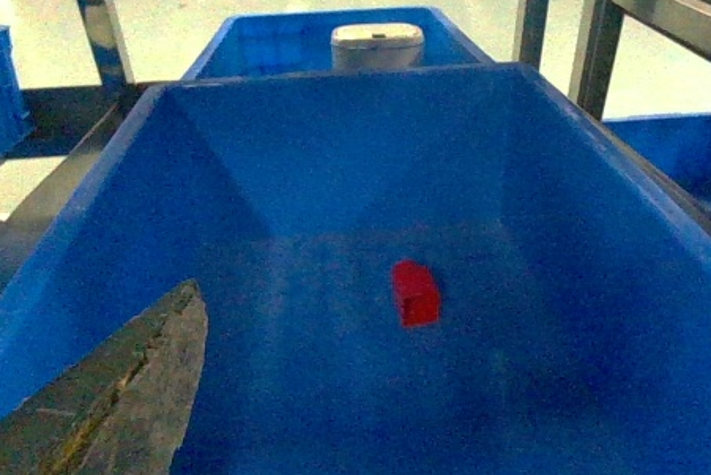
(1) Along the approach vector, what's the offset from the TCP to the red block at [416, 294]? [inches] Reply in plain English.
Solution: The approach-axis offset between the TCP and the red block at [416, 294] is 12.6 inches.
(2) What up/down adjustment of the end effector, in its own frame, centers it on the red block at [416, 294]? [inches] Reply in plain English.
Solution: The gripper's vertical error to the red block at [416, 294], expressed in its own frame, is 11.2 inches down.
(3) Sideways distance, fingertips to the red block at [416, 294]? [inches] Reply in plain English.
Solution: The TCP must translate sideways to align with the red block at [416, 294], by 0.5 inches left.
